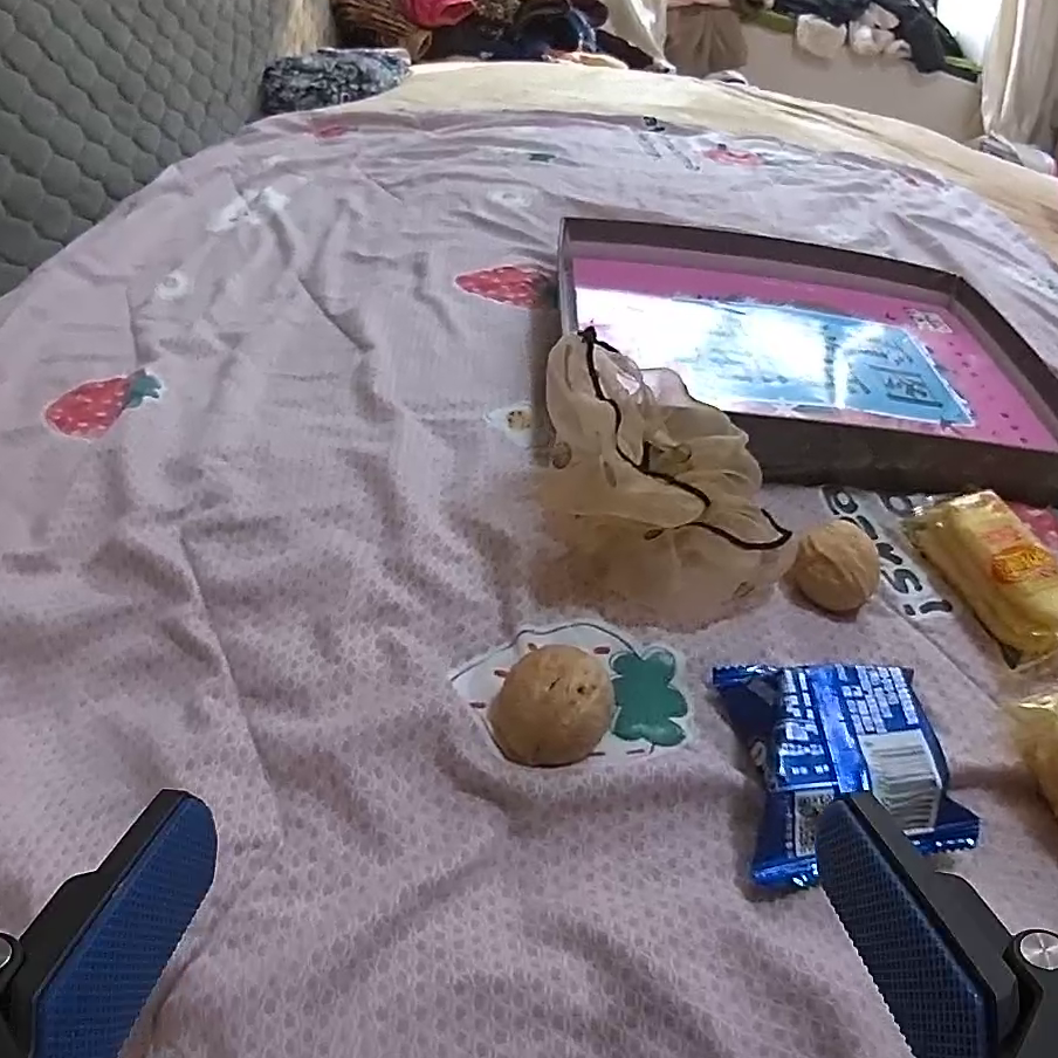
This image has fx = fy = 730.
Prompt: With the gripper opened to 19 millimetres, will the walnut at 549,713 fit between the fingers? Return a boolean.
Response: false

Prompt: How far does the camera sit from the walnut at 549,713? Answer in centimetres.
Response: 19.8 centimetres

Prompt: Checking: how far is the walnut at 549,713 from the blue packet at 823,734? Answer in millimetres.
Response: 79 millimetres

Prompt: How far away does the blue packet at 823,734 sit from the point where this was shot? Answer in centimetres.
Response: 19.0 centimetres

